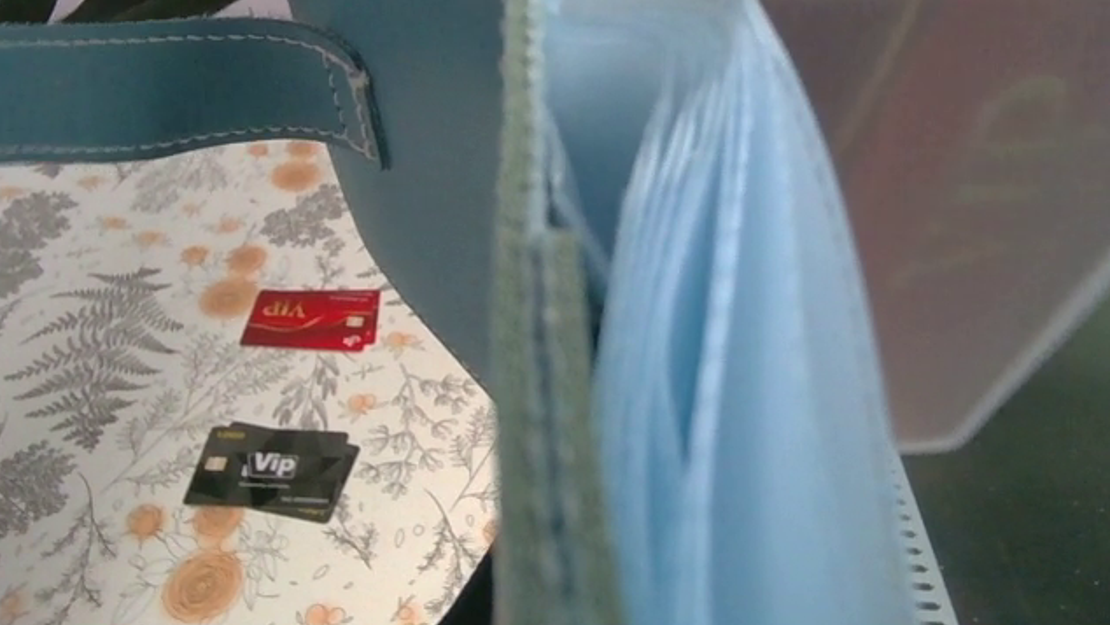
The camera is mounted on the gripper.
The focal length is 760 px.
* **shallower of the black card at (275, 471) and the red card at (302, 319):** black card
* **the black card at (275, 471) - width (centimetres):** 5.0
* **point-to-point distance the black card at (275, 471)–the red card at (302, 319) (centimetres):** 12.3
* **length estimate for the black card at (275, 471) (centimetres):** 8.8
